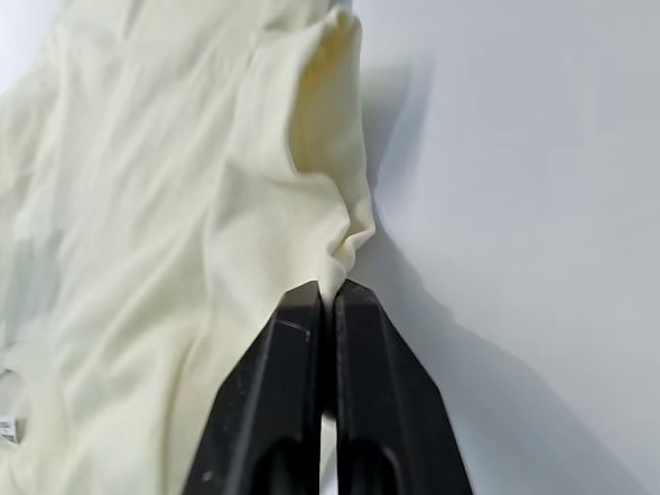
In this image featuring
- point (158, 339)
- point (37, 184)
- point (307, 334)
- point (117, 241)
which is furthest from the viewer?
point (37, 184)

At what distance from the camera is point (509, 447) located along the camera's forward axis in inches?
3.09

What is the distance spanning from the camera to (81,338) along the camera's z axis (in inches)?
7.14

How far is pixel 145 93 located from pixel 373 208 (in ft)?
0.570

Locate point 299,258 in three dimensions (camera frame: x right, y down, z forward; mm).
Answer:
(-10, 3, 108)

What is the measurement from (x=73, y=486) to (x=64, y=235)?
0.145 meters

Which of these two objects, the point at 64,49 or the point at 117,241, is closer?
the point at 117,241

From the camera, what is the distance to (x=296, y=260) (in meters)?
0.109

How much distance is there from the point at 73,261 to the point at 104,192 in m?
0.046

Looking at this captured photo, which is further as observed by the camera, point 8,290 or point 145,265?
point 8,290

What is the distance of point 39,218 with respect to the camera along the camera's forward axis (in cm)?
23.7

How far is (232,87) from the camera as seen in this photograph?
17.0cm

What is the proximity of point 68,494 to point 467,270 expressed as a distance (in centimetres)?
19.1

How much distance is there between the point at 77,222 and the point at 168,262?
104 millimetres

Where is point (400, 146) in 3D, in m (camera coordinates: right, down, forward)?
(0.023, -0.033, 0.114)

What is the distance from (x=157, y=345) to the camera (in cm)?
13.9

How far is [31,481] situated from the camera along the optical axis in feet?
0.534

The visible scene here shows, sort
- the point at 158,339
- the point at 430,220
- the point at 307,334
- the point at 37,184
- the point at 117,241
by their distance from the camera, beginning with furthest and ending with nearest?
the point at 37,184 > the point at 117,241 > the point at 158,339 > the point at 430,220 > the point at 307,334

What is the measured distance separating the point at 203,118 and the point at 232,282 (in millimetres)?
101

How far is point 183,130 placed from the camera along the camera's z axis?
0.598 feet

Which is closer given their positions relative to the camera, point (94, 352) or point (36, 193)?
point (94, 352)

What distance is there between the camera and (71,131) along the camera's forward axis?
9.39 inches

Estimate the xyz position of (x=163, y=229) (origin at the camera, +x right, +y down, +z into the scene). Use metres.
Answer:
(-0.082, -0.009, 0.169)
